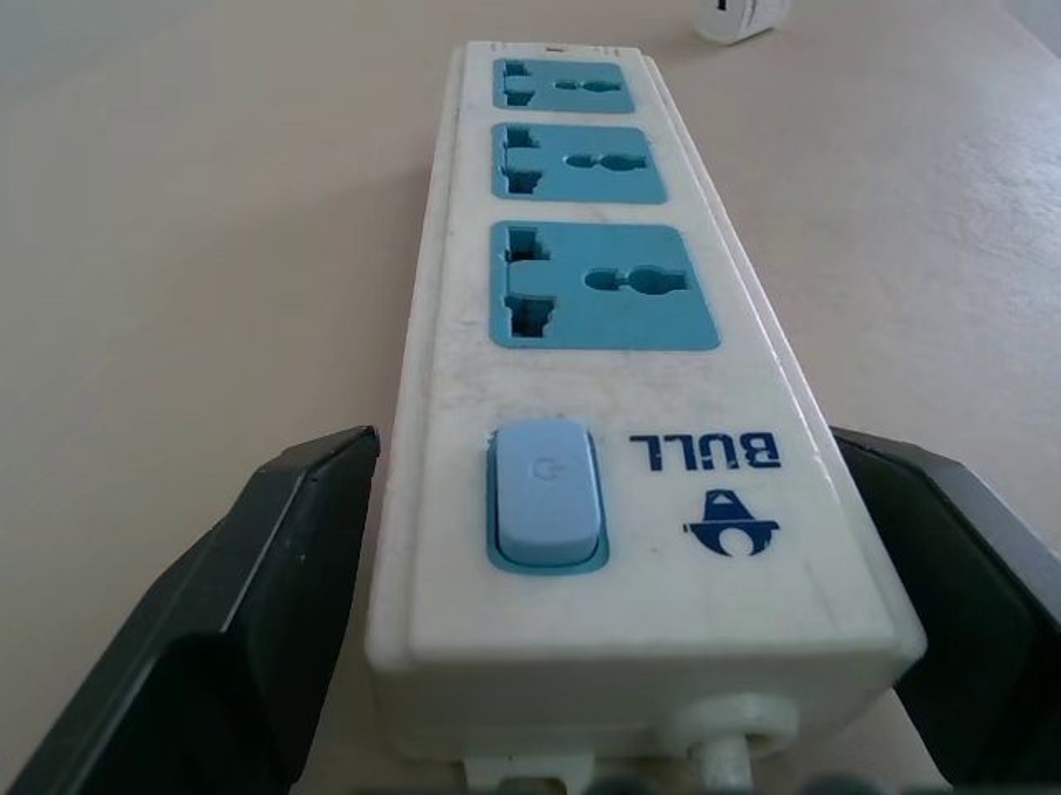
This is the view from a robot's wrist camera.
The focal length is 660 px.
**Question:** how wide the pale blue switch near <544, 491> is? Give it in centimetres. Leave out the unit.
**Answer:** 1.2

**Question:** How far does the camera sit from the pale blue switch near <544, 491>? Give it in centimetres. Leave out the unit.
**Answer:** 7.0

